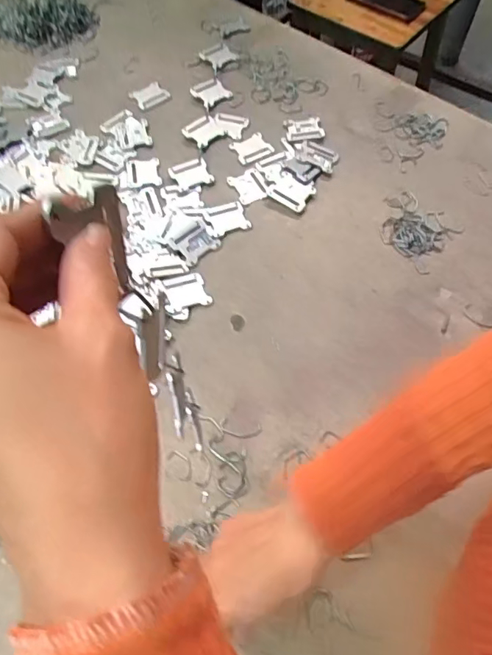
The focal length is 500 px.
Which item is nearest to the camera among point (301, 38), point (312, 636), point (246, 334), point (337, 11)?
point (312, 636)

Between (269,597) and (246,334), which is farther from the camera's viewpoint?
(246,334)

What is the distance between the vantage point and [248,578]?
1.047ft

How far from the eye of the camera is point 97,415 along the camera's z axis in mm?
130

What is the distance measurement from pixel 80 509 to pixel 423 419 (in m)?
0.231

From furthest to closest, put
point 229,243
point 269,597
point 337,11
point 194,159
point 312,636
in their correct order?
1. point 337,11
2. point 194,159
3. point 229,243
4. point 312,636
5. point 269,597

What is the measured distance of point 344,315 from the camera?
1.840 feet

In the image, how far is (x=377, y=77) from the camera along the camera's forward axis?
0.760 metres

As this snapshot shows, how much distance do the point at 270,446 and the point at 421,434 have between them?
0.209m

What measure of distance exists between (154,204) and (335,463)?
43.1 centimetres

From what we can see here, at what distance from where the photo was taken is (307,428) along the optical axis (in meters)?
0.491

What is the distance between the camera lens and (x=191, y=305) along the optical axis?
0.561m

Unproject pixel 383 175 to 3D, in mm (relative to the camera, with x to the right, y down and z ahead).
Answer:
(180, -199, 665)

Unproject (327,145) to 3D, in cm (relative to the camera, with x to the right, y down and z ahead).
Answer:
(11.1, -24.7, 68.7)

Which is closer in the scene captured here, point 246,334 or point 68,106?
point 246,334

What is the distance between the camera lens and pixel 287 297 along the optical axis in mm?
574

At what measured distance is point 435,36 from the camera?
4.457 ft

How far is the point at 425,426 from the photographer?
29.6 centimetres

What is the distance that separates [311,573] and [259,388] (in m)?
0.221

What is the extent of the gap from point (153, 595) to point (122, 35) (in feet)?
2.868

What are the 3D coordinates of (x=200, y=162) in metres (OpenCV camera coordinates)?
(-0.061, -0.217, 0.668)

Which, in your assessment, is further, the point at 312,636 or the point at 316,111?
the point at 316,111

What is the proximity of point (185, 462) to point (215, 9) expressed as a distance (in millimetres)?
782
